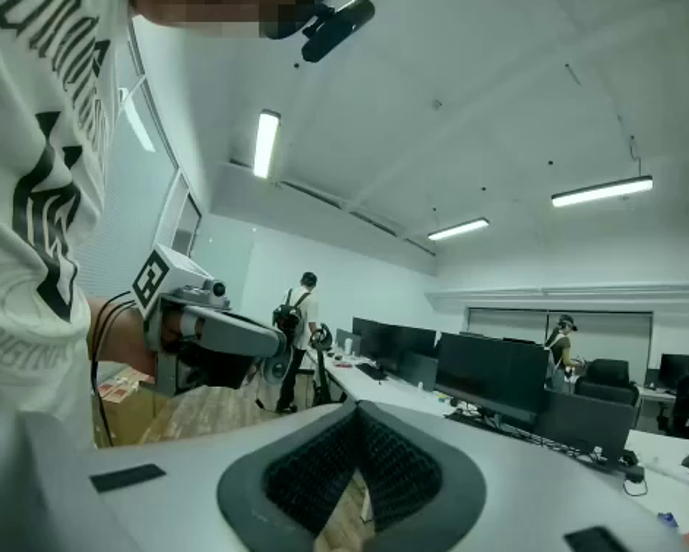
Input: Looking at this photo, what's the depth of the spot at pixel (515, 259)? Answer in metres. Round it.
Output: 3.57
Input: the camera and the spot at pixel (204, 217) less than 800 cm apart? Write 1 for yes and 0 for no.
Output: 1
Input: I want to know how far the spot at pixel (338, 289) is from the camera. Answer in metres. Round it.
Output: 4.11
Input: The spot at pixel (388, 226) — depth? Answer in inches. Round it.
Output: 189
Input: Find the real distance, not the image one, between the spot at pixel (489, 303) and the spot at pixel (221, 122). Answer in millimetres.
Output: 5517
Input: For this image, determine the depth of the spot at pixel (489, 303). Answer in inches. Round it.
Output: 157
